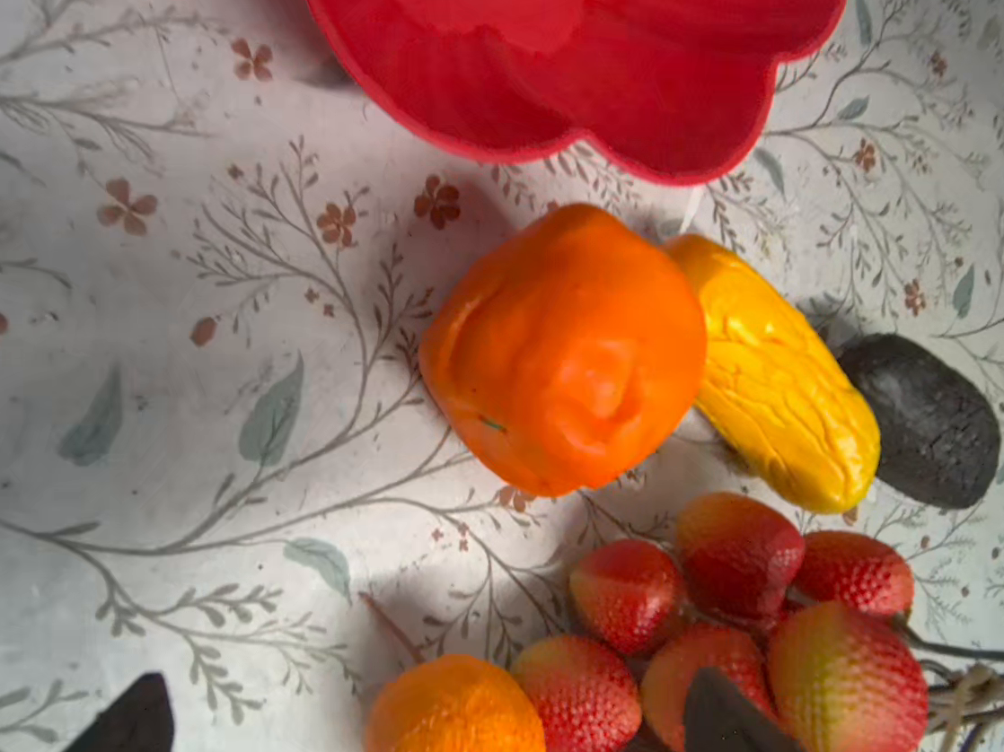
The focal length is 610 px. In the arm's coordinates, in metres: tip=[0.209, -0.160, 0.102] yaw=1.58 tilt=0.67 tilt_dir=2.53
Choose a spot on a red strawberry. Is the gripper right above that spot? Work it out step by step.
Red strawberry: at (578, 683)
Going straight down, the gripper lands at: (289, 567)
Offset right in the image ≈ 0.079 m
Offset up in the image ≈ -0.034 m
Image right, in the arm's axes = (cos(yaw), sin(yaw)) = (cos(1.58), sin(1.58)) = (-0.009, 1.000)
Image up, in the arm's axes = (-sin(yaw), cos(yaw)) = (-1.000, -0.009)
Move = offset right * image right + offset up * image up = 0.079 * (-0.009, 1.000) + (-0.034) * (-1.000, -0.009) = (0.033, 0.079) m
Target = tip + move = (0.209, -0.160) + (0.033, 0.079) = (0.242, -0.081) m
Distance to move = sqrt(0.033^2 + 0.079^2) = 0.086 m
Lined up (within 0.02 m)? 0.086 >= 0.02, so no
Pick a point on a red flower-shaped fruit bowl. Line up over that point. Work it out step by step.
Red flower-shaped fruit bowl: at (524, 36)
Going straight down, the gripper lands at: (289, 567)
Offset right in the image ≈ 0.081 m
Offset up in the image ≈ 0.166 m
Image right, in the arm's axes = (cos(yaw), sin(yaw)) = (cos(1.58), sin(1.58)) = (-0.009, 1.000)
Image up, in the arm's axes = (-sin(yaw), cos(yaw)) = (-1.000, -0.009)
Move = offset right * image right + offset up * image up = 0.081 * (-0.009, 1.000) + 0.166 * (-1.000, -0.009) = (-0.167, 0.080) m
Target = tip + move = (0.209, -0.160) + (-0.167, 0.080) = (0.042, -0.080) m
Distance to move = sqrt((-0.167)^2 + 0.080^2) = 0.185 m
Lined up to begin with (within 0.02 m)? 0.185 >= 0.02, so no
